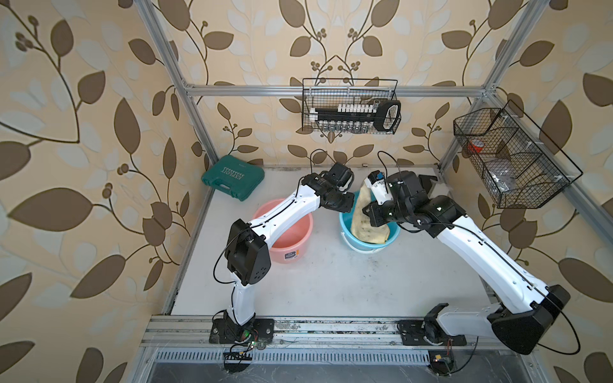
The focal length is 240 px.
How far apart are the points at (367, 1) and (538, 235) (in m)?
0.902
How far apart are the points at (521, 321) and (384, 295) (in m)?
0.467
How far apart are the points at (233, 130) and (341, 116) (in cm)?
54.0
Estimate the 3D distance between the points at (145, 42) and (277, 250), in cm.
79.9
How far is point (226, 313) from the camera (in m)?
0.652
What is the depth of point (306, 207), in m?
0.569
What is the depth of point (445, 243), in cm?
48.9
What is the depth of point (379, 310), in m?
0.808
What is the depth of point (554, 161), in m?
0.667
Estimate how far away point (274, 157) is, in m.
1.223
